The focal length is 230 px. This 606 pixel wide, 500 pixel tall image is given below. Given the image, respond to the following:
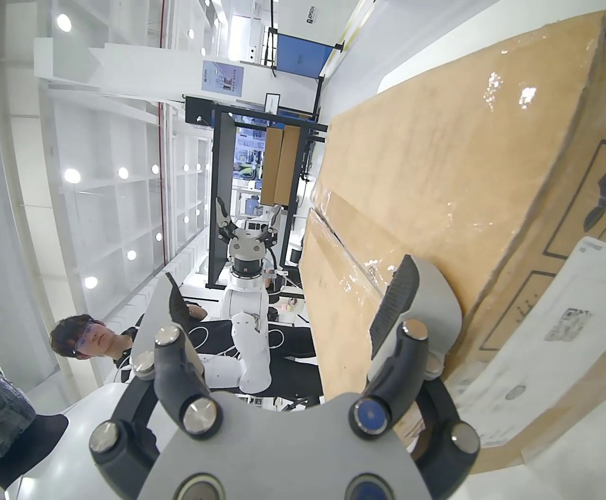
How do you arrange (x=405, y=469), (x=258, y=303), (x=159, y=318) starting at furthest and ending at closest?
(x=258, y=303) > (x=159, y=318) > (x=405, y=469)

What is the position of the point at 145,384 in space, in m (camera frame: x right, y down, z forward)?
(-0.046, 0.040, 0.070)

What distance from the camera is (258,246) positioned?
0.45 metres

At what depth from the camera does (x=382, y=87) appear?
52.6cm

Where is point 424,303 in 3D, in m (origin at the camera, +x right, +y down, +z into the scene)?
(0.043, 0.017, 0.075)

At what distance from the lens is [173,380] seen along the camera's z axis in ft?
0.20

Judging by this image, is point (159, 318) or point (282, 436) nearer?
point (282, 436)

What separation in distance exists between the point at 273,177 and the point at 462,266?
0.88 m

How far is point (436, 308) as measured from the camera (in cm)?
7.5

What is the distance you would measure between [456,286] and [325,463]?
72 mm

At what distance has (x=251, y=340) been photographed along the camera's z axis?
1.745 ft

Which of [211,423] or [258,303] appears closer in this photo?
[211,423]

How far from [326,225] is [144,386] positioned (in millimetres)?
204

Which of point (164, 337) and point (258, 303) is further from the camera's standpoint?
point (258, 303)

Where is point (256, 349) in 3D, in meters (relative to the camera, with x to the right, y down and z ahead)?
(-0.093, 0.231, 0.548)

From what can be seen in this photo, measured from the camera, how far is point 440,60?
0.33 metres

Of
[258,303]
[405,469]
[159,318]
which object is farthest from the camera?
[258,303]

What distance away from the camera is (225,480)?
0.06 m

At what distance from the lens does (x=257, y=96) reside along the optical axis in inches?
128.46

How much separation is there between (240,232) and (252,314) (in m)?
0.19

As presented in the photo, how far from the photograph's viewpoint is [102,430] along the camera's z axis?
0.197ft

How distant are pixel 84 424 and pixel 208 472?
20.27 inches

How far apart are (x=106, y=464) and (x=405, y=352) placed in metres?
0.09
